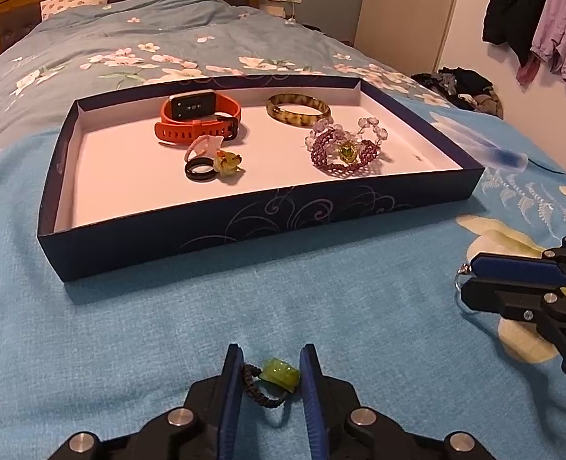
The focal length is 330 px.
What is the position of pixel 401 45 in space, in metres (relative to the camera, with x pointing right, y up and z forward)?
(0.826, 1.315, 1.933)

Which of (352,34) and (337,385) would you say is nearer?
(337,385)

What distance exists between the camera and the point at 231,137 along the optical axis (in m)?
0.250

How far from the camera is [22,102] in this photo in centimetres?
43.1

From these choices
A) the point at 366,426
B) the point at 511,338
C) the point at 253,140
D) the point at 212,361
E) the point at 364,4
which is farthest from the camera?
the point at 364,4

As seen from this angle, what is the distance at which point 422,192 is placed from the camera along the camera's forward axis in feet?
0.691

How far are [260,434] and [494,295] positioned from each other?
0.418 ft

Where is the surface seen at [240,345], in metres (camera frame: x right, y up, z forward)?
(-0.018, -0.048, 0.130)

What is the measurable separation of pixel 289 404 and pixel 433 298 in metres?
0.099

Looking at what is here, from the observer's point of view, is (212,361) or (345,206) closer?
(212,361)

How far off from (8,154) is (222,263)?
0.234 metres

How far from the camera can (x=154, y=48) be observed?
747 mm

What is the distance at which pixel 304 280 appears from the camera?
16.0 centimetres

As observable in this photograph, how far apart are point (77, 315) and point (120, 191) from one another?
9.3cm

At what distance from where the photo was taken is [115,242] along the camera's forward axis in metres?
0.137

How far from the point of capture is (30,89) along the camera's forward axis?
47.7cm

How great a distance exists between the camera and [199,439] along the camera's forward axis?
6.8 centimetres

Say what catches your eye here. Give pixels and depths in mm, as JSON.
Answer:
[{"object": "blue blanket", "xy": [52, 355], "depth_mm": 109}]
